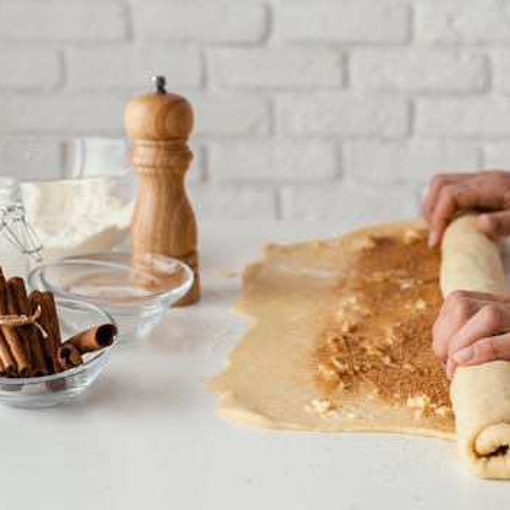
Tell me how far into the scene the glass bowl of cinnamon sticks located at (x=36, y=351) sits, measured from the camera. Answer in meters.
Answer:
about 1.26m
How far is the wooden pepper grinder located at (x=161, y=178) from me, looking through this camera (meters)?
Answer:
about 1.50m
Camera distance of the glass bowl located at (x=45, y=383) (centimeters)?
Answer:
about 127cm
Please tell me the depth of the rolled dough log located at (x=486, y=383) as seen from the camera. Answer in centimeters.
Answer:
about 122cm
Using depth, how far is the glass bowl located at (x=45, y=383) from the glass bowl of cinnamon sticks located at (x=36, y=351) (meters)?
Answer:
about 0.03m
